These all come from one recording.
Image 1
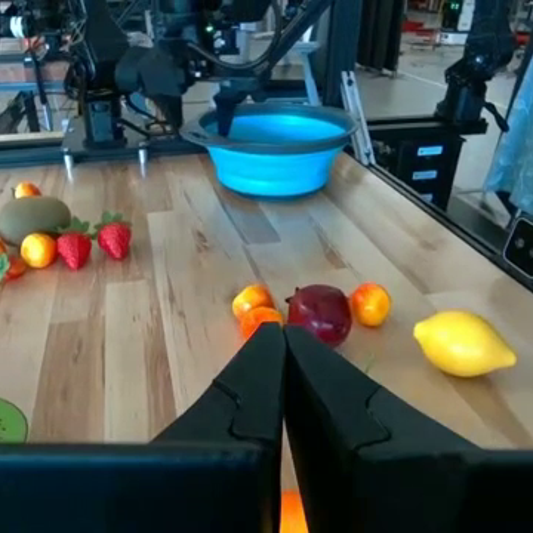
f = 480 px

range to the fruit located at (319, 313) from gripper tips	9.2 inches
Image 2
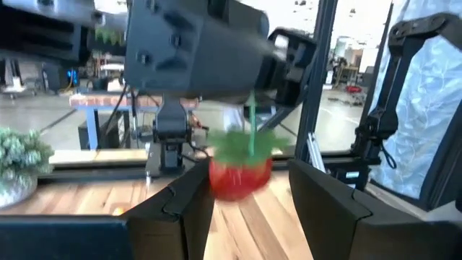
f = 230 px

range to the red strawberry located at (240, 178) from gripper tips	0.6 inches
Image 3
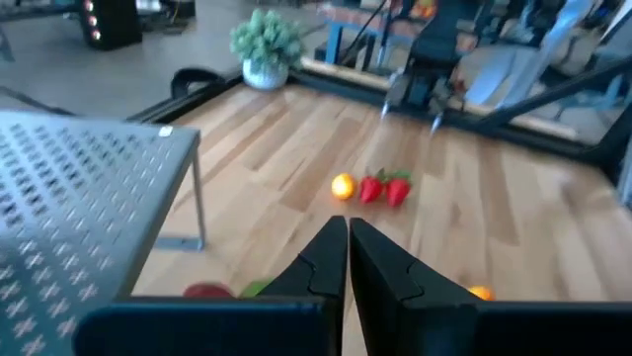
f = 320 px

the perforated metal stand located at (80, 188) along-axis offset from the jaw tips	3.1 inches
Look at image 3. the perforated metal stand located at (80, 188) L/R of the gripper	left
